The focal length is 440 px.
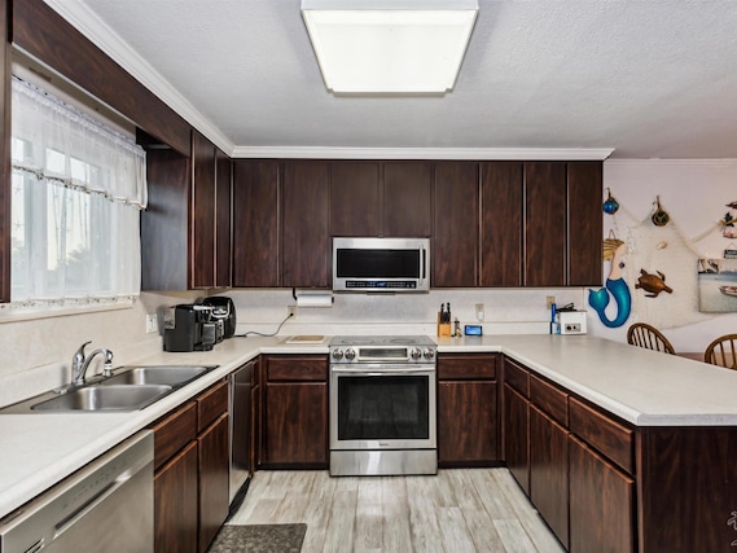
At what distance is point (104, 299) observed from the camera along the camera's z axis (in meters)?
2.35

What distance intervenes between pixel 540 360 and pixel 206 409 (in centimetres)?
178

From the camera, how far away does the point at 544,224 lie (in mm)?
3307

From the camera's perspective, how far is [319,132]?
2.97m

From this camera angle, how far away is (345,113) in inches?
103

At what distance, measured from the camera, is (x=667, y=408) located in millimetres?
1491

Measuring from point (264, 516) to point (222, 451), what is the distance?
1.67 feet

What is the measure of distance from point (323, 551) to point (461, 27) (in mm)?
2401

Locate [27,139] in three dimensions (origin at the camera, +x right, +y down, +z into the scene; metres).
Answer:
(-1.28, -0.52, 1.71)

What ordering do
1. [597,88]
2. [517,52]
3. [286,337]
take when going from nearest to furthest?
[517,52]
[597,88]
[286,337]

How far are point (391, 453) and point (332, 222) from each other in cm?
171

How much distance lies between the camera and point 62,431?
4.51 ft

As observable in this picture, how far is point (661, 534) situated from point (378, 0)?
2027 mm

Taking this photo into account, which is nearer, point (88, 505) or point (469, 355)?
point (88, 505)

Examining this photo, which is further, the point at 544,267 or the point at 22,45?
the point at 544,267

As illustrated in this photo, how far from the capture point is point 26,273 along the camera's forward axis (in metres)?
1.82

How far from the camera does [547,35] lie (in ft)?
5.71

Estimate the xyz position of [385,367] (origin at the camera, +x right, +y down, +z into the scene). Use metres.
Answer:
(0.12, 0.62, 2.99)

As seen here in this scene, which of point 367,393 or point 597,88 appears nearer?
point 597,88

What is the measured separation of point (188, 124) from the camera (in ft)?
8.66

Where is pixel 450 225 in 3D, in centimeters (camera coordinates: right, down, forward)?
(63, -38, 333)

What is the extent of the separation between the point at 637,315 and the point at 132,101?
149 inches

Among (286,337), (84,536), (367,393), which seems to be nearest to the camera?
(84,536)
